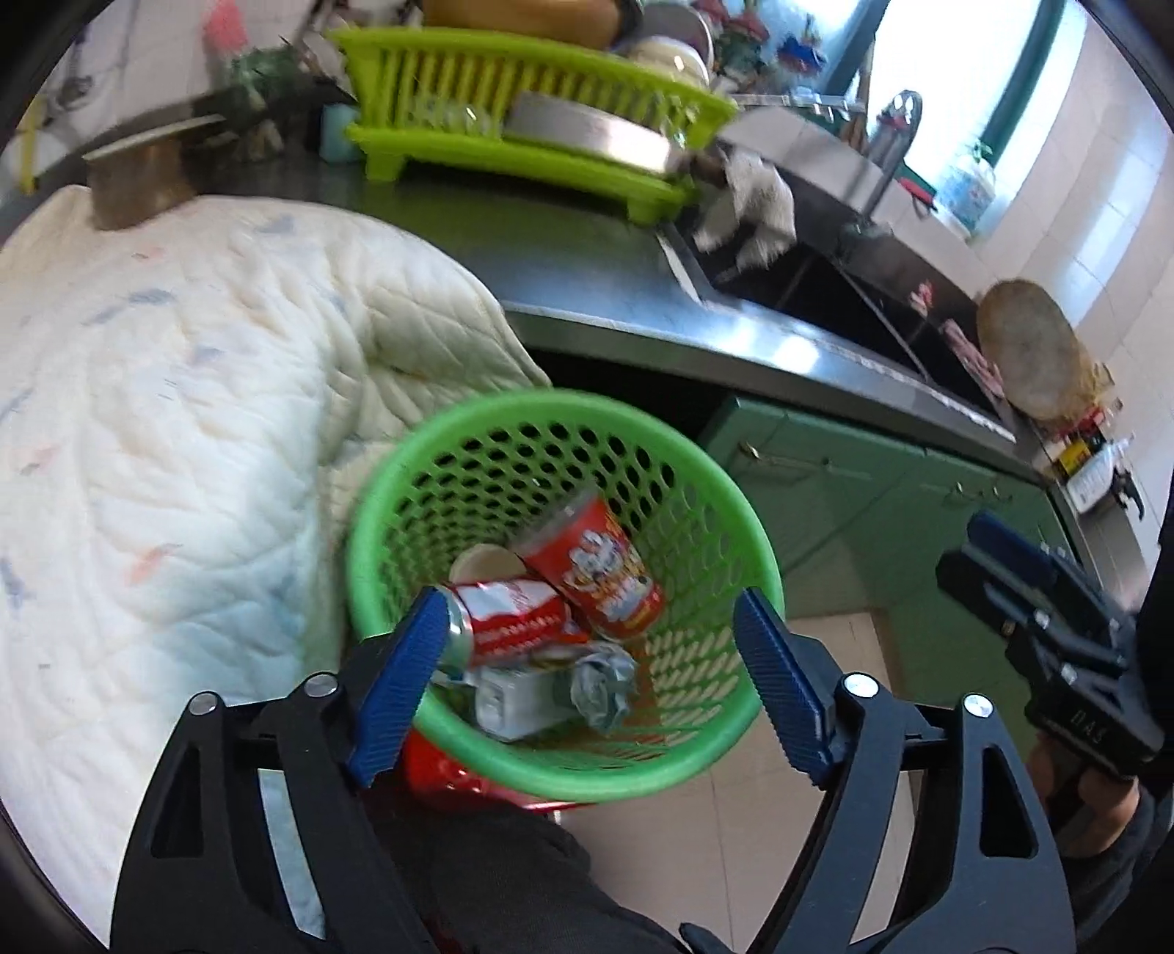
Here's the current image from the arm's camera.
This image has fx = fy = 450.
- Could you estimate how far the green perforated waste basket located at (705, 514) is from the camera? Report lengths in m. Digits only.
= 0.337
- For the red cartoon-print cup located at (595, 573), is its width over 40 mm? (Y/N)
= Y
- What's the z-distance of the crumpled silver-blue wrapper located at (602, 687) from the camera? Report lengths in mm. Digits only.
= 326
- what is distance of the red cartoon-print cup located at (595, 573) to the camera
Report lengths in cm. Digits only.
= 32.4
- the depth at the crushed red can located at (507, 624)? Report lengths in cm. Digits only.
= 29.9
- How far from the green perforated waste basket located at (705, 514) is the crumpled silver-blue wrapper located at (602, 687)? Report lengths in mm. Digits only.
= 157
